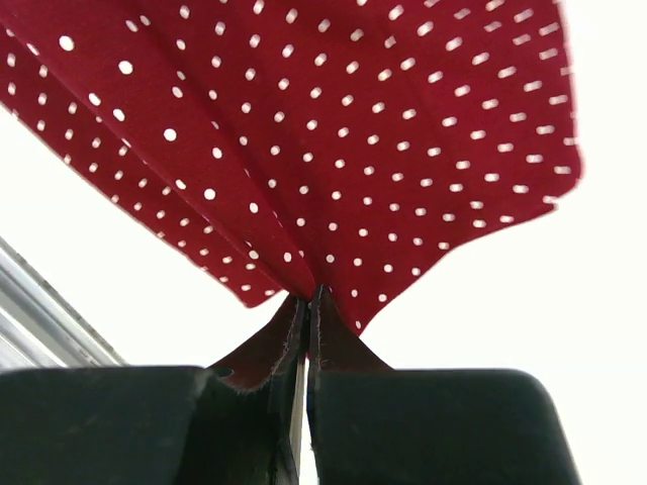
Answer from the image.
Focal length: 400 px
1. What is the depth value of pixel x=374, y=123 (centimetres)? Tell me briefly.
Depth: 17.1cm.
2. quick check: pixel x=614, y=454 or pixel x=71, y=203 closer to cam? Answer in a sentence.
Pixel x=71, y=203 is in front.
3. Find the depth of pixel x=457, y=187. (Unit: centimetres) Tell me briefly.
Maybe 18.2cm.
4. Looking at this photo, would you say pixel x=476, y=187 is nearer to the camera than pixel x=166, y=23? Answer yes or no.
No
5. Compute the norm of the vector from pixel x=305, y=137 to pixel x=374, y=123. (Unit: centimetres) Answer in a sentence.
I'd say 3.0cm.
